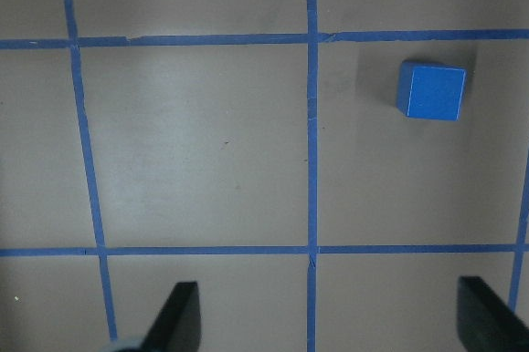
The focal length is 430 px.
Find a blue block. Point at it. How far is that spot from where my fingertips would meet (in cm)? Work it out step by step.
Where the fingertips would meet: at (325, 288), depth ≈ 16.0 cm
Blue block: at (429, 86), depth ≈ 39.4 cm
Forward = object depth − fingertip depth = 39.4 − 16.0 = 23.4 cm
Right of the fingertips ≈ 11.4 cm
Down from the fingertips ≈ -10.4 cm
Distance = √(forward² + right² + down²) = √(23.4² + 11.4² + (-10.4)²) = 28.0 cm
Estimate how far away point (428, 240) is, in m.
0.487
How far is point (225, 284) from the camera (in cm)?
50.4
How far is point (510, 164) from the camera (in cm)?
46.3
